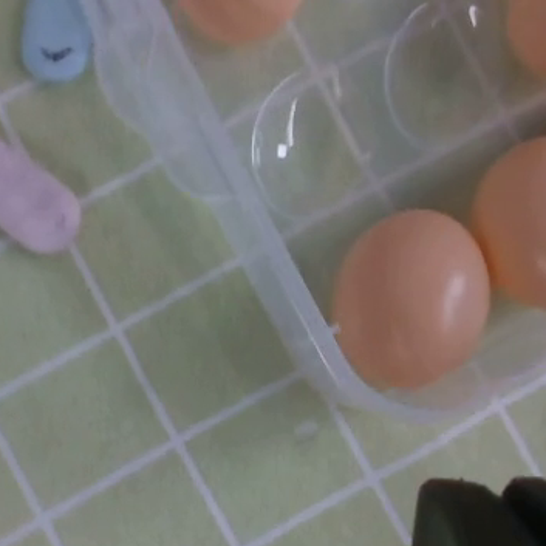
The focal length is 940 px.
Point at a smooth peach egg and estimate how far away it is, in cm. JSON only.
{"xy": [235, 6], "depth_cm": 29.3}
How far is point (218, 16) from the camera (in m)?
0.297
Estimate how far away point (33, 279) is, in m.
0.312
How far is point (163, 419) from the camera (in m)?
0.309
